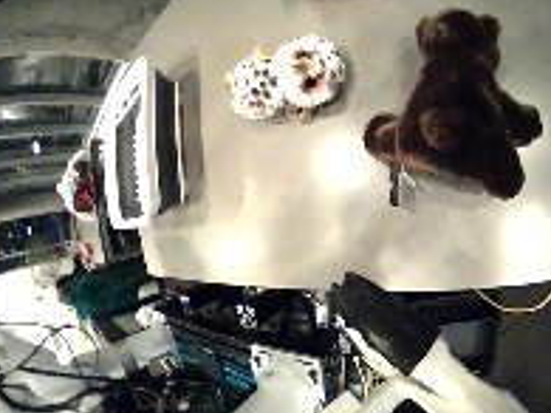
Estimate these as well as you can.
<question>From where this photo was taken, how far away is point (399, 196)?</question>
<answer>19.5 centimetres.</answer>
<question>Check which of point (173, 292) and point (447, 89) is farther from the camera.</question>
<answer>Point (173, 292).</answer>
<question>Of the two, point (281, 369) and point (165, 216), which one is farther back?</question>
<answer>Point (165, 216).</answer>
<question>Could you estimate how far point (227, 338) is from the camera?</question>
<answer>36.8 centimetres.</answer>
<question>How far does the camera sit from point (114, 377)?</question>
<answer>35.9 centimetres.</answer>
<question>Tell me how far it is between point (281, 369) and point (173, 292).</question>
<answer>139.7 centimetres.</answer>
